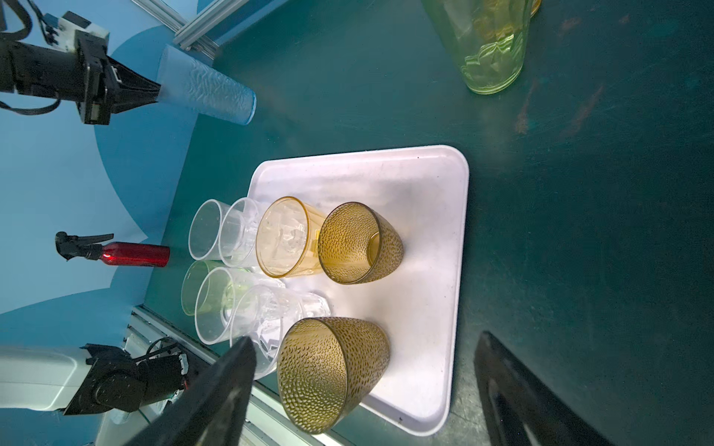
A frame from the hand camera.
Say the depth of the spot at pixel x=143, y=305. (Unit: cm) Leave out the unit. 65.7
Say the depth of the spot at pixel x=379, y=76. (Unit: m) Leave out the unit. 0.379
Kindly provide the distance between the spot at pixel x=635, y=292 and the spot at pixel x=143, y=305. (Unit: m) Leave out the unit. 0.921
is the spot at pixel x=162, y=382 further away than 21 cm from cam yep
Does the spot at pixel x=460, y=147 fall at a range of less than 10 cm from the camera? nope
